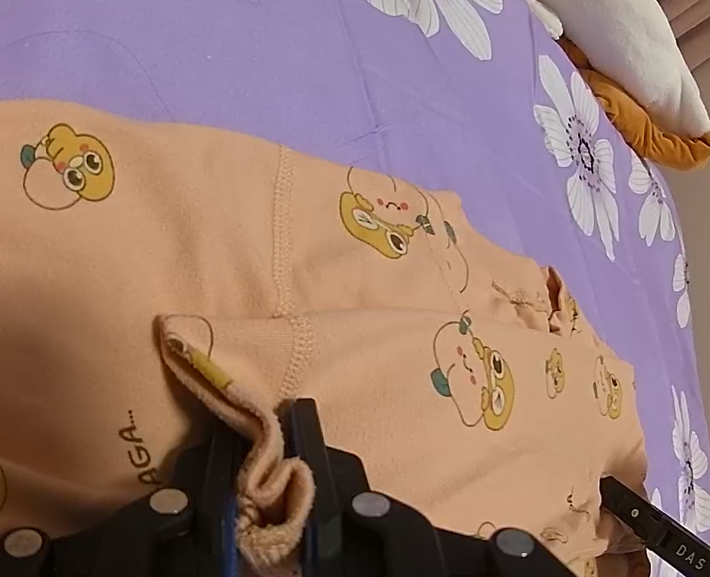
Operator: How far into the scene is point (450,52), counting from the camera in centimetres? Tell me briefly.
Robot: From where the picture was taken, point (450,52) is about 34.1 centimeters away.
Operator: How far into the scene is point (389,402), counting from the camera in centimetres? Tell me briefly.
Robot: From where the picture was taken, point (389,402) is about 14.0 centimeters away.
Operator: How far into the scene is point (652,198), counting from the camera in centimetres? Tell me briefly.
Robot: From where the picture was taken, point (652,198) is about 67.2 centimeters away.
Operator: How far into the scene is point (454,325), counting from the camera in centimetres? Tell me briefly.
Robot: From where the picture was taken, point (454,325) is about 17.8 centimeters away.
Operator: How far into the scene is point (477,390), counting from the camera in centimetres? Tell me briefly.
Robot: From where the picture was taken, point (477,390) is about 17.4 centimeters away.
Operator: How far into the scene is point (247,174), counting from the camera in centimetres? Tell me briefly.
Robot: From where the picture was taken, point (247,174) is about 13.6 centimeters away.
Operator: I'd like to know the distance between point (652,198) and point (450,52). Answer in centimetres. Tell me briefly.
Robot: Between point (652,198) and point (450,52), the distance is 54.4 centimeters.
